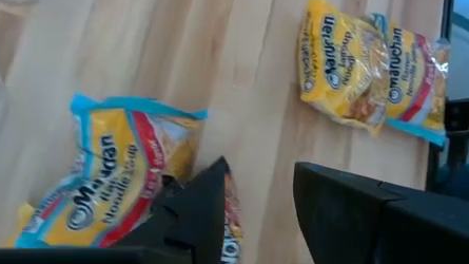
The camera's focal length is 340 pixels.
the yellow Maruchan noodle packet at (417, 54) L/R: right
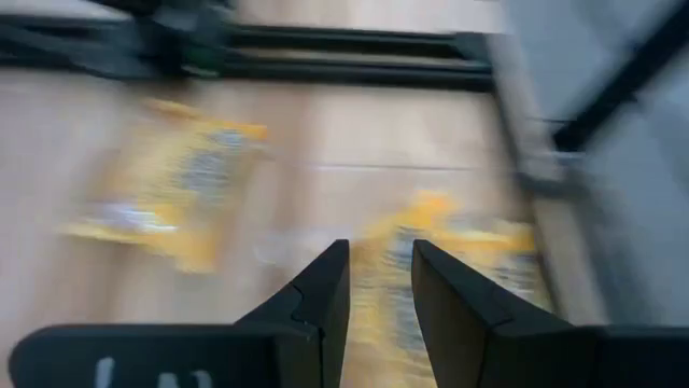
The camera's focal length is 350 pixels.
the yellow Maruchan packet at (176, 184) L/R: left
